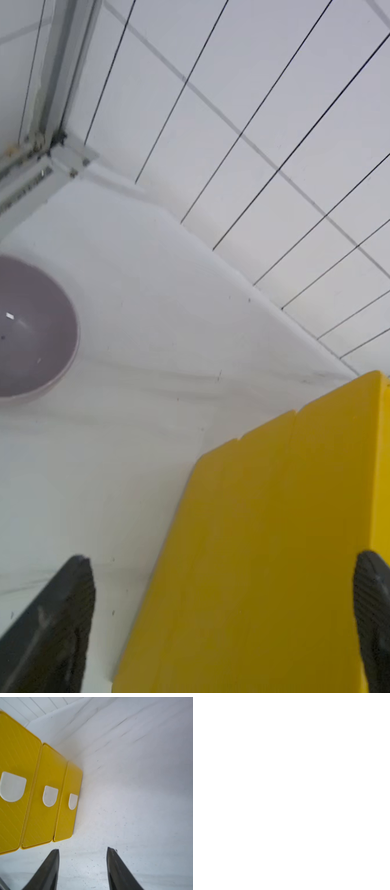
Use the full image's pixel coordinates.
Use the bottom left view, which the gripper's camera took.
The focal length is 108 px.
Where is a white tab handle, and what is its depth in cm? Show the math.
Location: (12, 786)
Opposite edges: (8, 801), (14, 774)
Span in the image = √((14 − 8)² + (801 − 774)²) = 28 px
True span ≈ 3.9 cm
Depth = focal length × true span / span in the image = 108 × 3.9 / 28 = 15.0 cm
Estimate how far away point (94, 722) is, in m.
0.346
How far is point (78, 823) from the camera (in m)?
0.307
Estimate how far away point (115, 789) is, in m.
0.269
